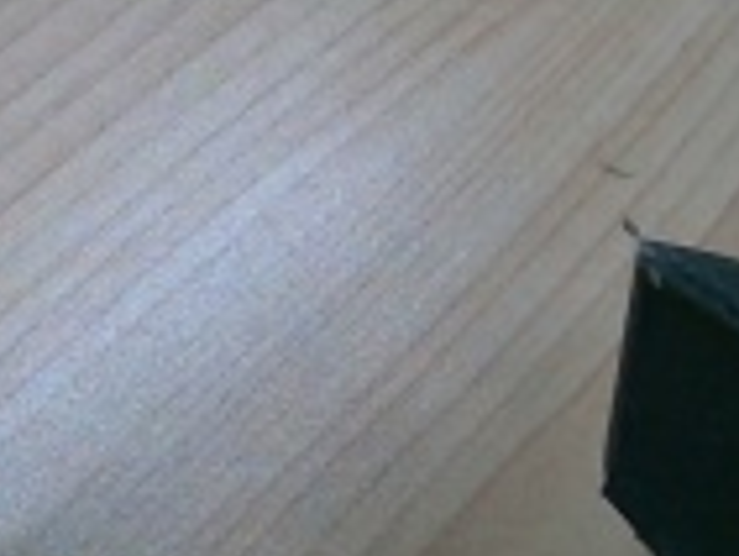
The distance from the surface at x=379, y=306 to the surface at x=238, y=516 is 31 mm.
The real-world distance between the surface at x=573, y=495 and the surface at x=432, y=359 is approximately 21 mm.
The estimated depth of the surface at x=55, y=112 from the camera is 146 mm.
As far as I can tell, the surface at x=594, y=107 is 157 mm from the camera.
The camera is separated from the surface at x=432, y=359 by 135 mm.
The estimated depth of the surface at x=191, y=175 from the camera is 144 mm.
